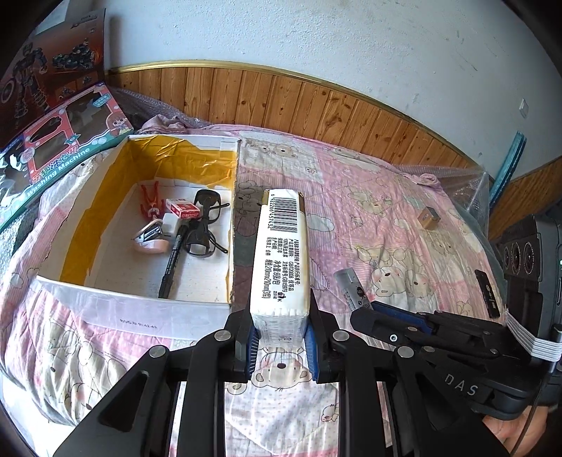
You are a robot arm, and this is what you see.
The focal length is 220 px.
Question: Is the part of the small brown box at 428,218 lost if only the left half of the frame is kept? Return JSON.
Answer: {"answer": "yes"}

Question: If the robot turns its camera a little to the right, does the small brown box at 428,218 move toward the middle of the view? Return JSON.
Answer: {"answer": "yes"}

